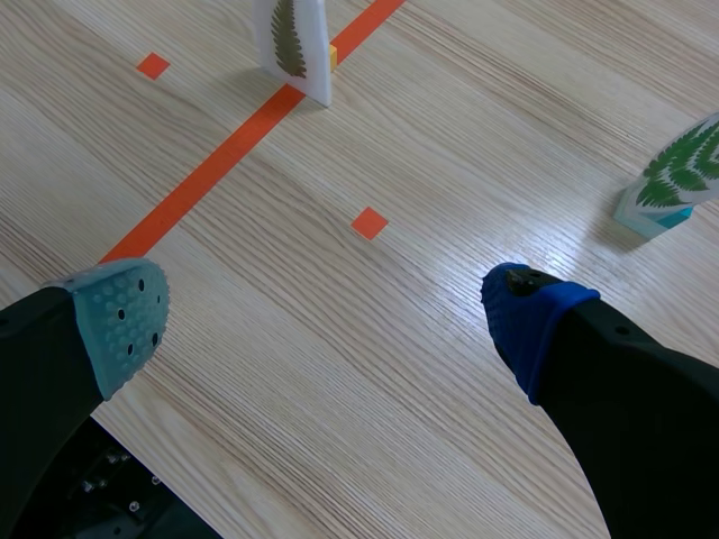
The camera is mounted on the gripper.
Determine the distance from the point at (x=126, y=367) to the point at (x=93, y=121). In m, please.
0.299

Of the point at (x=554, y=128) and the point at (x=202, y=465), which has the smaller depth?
point at (x=202, y=465)

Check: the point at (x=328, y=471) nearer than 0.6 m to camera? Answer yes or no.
yes

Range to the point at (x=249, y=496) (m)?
0.257

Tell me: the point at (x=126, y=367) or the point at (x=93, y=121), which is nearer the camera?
point at (x=126, y=367)

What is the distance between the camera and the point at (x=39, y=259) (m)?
0.294

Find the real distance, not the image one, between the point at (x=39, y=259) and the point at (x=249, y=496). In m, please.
0.211

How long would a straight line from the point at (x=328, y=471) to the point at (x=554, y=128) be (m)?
0.304

